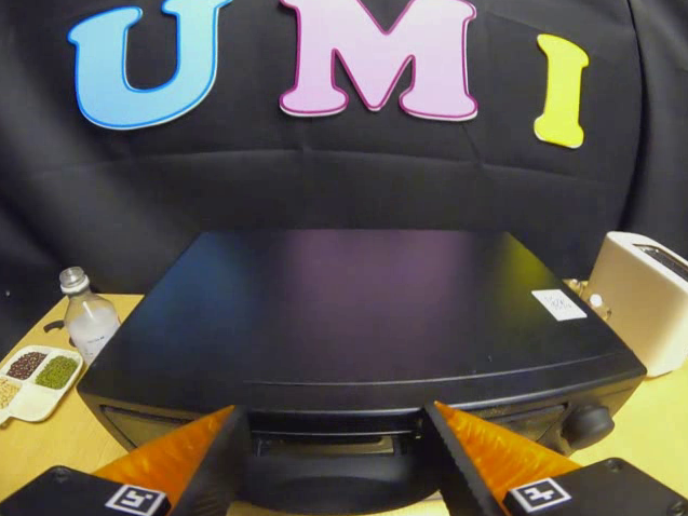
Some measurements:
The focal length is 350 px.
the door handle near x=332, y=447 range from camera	14.3cm
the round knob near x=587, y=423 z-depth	14.6cm
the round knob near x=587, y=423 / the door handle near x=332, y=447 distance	14.7cm
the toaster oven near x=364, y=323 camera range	19.0cm
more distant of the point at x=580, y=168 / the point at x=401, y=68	the point at x=580, y=168
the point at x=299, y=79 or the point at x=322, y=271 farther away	the point at x=299, y=79
